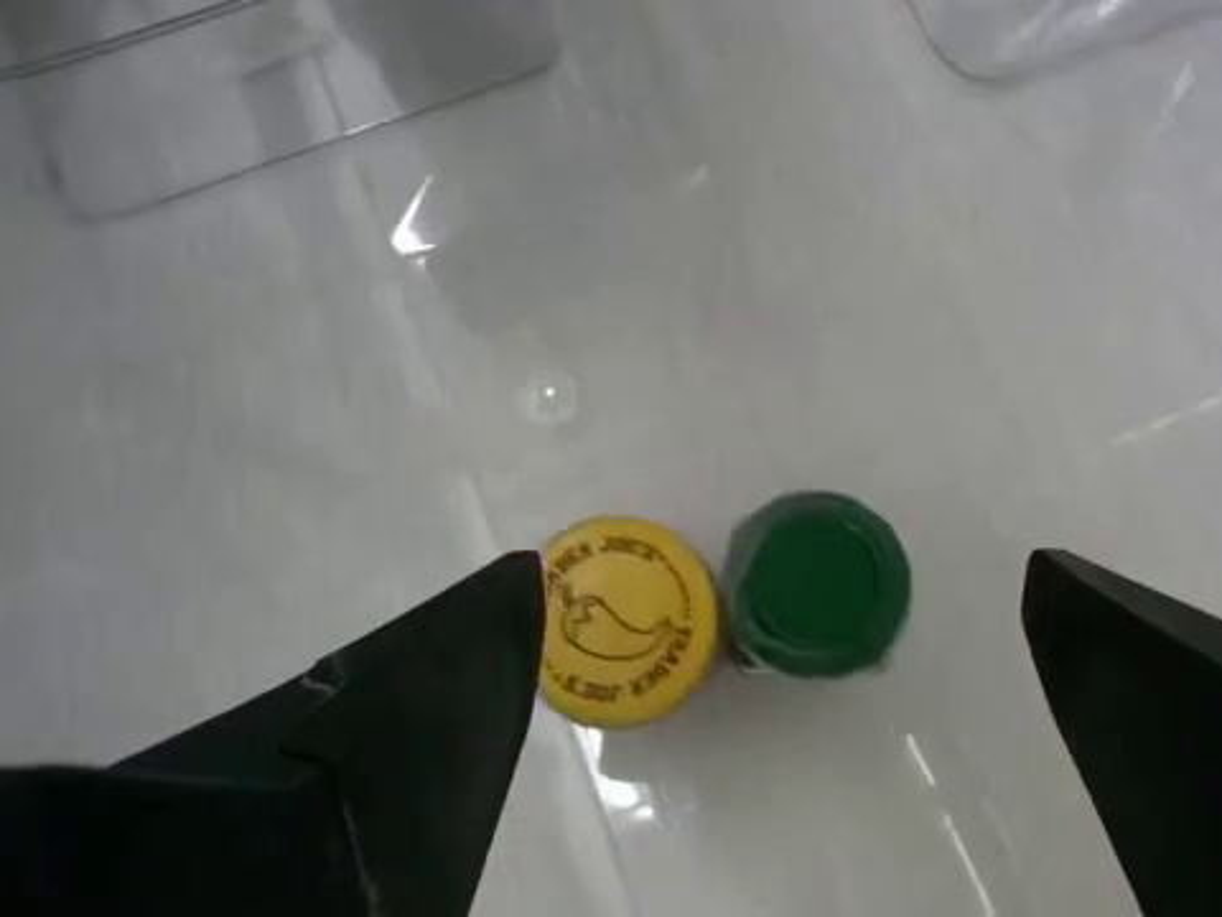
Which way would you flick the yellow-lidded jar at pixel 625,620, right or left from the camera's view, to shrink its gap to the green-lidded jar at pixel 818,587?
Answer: right
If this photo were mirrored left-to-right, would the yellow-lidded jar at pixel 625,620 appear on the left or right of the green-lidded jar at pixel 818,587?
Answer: right
